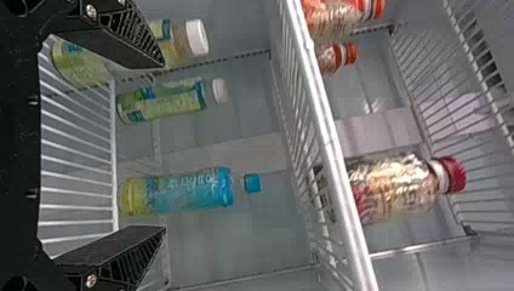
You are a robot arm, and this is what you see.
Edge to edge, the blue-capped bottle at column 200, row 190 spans 5.3 cm.
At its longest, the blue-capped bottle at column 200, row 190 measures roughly 20.2 cm.
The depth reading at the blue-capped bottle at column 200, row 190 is 38.0 cm.
